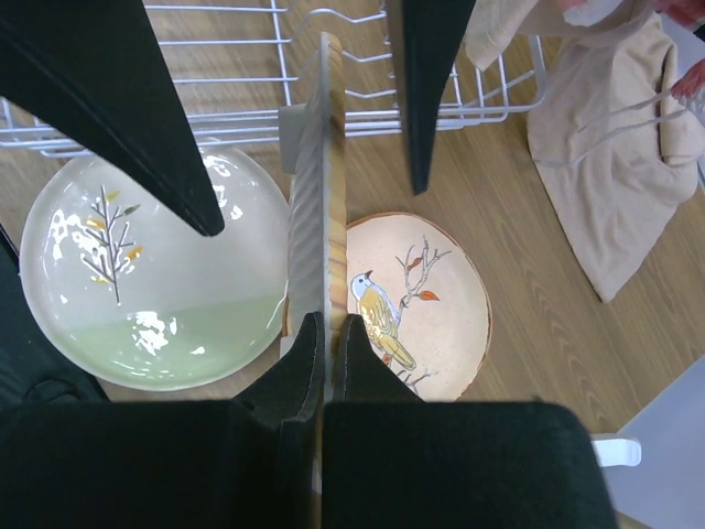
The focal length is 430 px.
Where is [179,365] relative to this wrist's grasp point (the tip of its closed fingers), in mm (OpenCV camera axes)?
(-137, 60, 201)

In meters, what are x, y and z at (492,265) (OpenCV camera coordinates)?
(0.144, -0.002, 0.455)

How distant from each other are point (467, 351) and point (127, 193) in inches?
13.10

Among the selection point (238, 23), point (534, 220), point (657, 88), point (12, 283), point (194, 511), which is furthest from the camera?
point (657, 88)

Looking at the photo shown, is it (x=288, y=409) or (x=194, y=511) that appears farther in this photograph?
(x=288, y=409)

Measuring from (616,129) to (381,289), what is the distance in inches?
13.11

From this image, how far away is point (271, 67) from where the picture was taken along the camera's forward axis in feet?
1.267

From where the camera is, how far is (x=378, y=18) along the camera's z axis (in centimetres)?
41.4

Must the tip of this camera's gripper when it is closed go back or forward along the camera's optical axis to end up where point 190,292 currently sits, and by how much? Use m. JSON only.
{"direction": "forward", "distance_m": 0.208}

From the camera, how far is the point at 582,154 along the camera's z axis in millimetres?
470

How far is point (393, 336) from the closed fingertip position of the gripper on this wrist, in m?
0.264

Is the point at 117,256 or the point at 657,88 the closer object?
the point at 117,256

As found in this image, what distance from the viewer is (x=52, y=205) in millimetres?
326

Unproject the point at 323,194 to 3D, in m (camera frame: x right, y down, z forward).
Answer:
(-0.011, -0.024, 0.141)

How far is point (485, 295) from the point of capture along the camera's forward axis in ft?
1.378

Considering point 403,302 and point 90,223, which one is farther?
point 403,302

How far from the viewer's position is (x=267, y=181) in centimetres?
37.6

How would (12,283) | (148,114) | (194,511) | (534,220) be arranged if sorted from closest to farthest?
(194,511) → (148,114) → (12,283) → (534,220)

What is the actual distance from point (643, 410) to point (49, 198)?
0.650 metres

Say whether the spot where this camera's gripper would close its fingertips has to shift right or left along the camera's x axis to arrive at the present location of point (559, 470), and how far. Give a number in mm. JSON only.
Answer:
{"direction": "right", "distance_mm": 21}

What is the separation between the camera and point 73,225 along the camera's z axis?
33.1cm

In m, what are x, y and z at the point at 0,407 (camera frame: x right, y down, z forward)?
(-0.262, 0.104, 0.316)

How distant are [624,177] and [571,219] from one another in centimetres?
8.8

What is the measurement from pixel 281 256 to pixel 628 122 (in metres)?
0.429

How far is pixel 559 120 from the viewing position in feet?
1.462

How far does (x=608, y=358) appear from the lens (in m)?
0.498

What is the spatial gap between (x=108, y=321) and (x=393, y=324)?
240 millimetres
